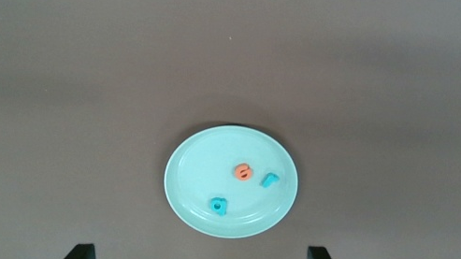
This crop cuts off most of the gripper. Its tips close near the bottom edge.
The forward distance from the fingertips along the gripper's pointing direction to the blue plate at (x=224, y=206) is 16 inches.
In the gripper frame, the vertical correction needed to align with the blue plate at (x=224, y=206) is 5 inches down.
